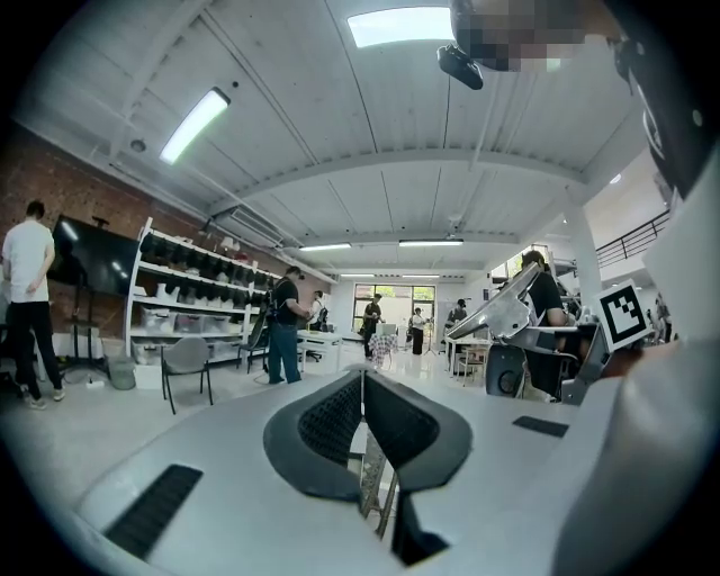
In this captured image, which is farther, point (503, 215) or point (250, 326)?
point (250, 326)

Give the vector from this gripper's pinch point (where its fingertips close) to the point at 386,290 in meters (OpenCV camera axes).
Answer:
(0.814, 0.053, 5.303)

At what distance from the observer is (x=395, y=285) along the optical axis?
5.344 m

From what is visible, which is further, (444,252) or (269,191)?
(444,252)

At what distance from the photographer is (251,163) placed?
1673 mm

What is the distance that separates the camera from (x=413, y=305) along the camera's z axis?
16.967 ft

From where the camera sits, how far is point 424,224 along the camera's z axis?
303.3 cm

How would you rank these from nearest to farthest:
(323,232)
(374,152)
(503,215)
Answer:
(374,152) → (503,215) → (323,232)

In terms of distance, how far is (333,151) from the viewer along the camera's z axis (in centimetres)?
160.7

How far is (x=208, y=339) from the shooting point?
2.158m

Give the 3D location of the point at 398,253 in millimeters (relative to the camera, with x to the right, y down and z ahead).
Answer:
(1017, -910, 4445)

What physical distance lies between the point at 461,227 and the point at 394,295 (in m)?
2.910

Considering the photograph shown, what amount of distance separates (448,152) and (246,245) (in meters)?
4.082

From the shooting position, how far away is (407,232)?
3.364 metres

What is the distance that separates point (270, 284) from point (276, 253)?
3.688 feet

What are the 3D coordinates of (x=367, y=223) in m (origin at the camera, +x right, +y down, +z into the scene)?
(0.124, -1.246, 3.168)

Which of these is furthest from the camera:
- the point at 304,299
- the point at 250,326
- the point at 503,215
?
the point at 304,299

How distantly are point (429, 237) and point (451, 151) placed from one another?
1963 millimetres

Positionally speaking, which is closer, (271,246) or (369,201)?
(369,201)

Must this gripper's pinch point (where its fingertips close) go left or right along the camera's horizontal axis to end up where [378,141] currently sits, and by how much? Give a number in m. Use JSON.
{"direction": "right", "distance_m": 0.177}

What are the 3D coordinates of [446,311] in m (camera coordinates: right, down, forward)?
(2.751, 0.763, 5.128)

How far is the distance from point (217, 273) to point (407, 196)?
3.265m

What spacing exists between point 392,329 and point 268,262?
3.506 meters

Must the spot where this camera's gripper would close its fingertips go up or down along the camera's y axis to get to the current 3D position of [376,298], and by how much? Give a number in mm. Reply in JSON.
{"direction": "down", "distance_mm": 240}

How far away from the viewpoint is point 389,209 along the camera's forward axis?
268.8cm

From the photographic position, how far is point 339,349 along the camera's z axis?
2748 millimetres

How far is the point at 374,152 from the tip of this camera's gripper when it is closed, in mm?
2171
